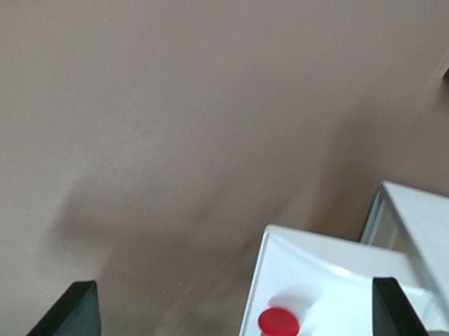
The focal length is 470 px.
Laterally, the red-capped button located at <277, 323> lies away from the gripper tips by 2.4 cm to the right.
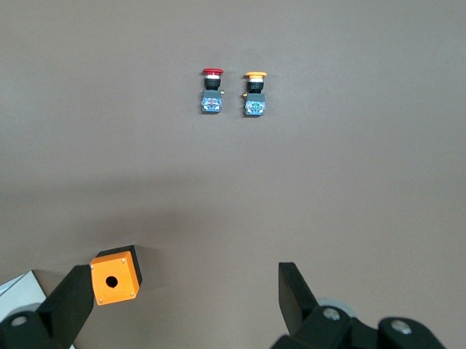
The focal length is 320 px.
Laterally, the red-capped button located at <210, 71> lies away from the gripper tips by 2.2 cm to the right.
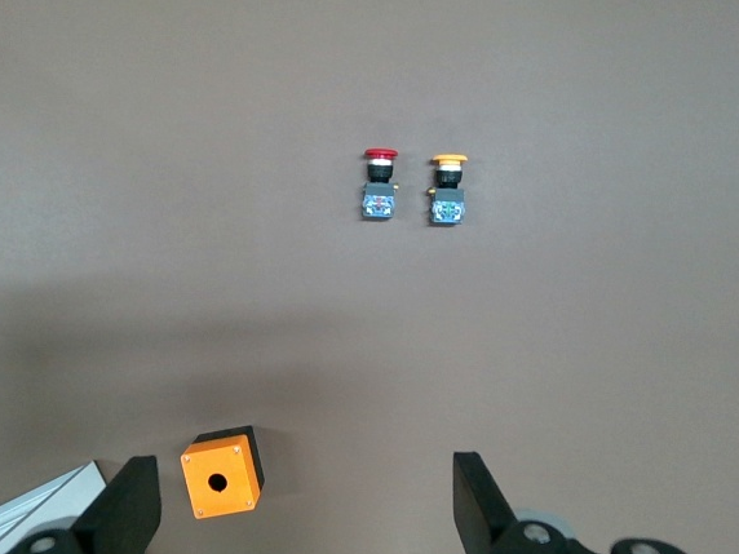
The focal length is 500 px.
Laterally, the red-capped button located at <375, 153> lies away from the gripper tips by 5.5 cm to the right.
